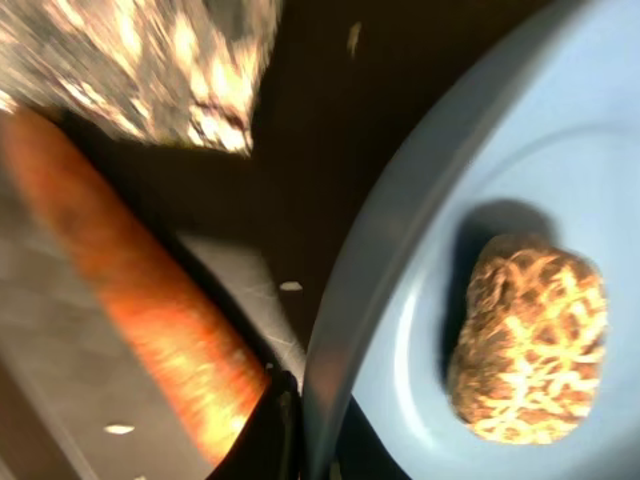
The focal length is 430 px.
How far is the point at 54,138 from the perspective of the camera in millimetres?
104

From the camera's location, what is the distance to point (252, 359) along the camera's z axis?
0.126m

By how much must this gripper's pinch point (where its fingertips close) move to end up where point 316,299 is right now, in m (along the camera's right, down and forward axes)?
(0.003, -0.016, 0.039)

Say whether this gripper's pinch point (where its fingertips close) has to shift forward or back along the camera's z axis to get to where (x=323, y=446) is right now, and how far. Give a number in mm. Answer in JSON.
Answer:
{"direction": "back", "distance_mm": 30}

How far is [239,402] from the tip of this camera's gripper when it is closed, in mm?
30

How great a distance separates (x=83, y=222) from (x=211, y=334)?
43mm

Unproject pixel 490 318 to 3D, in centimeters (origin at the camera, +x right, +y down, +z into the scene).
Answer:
(4.1, 1.9, 10.7)

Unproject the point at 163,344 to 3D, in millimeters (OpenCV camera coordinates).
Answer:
(-40, 27, 110)

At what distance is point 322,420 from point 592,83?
0.347ft

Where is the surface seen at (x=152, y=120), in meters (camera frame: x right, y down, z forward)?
(-0.042, -0.030, 0.107)

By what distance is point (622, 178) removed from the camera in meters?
0.129

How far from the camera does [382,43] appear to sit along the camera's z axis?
0.380ft

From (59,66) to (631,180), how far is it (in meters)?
0.156

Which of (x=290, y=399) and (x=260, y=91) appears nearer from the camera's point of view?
(x=290, y=399)

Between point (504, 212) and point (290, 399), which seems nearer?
point (290, 399)

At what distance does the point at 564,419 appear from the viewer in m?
0.112

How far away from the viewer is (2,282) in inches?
4.66

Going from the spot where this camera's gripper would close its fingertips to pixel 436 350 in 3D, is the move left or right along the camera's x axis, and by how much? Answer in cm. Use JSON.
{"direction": "right", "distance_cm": 3.7}

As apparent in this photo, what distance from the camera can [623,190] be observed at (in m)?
0.131

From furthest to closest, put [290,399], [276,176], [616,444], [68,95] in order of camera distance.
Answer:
[616,444], [276,176], [68,95], [290,399]

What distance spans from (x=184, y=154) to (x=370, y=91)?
0.174 feet

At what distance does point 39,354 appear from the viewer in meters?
0.126

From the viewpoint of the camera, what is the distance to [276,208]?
0.408ft

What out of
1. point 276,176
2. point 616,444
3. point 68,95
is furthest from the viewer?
point 616,444

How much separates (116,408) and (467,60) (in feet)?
0.486

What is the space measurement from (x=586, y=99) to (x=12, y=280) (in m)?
0.163

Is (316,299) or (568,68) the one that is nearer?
(568,68)
